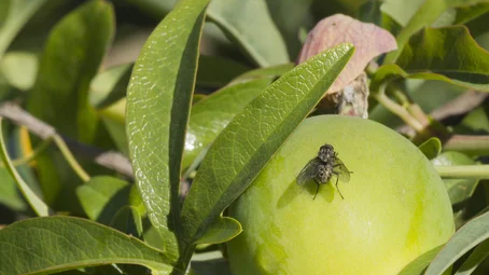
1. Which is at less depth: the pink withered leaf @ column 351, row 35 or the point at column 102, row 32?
pink withered leaf @ column 351, row 35
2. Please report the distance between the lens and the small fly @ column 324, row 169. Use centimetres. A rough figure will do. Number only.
18
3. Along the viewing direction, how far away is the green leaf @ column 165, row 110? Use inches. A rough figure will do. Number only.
8
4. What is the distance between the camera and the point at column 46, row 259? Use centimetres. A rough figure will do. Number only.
20
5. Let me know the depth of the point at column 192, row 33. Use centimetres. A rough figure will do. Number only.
22
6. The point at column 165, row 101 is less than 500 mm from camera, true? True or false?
True
